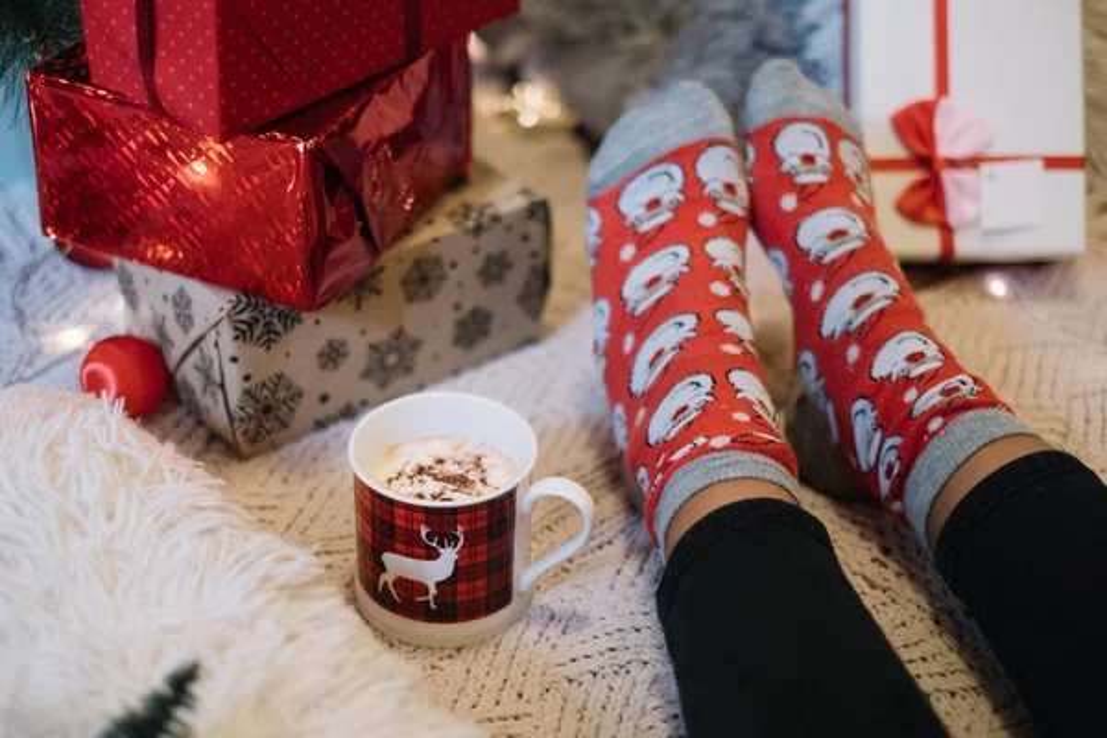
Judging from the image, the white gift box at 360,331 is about 21.7 cm long.
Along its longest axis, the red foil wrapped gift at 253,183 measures 21.8 cm.
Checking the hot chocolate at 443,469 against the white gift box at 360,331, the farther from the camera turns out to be the white gift box.
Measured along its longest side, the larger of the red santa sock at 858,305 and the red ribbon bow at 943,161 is the red santa sock.
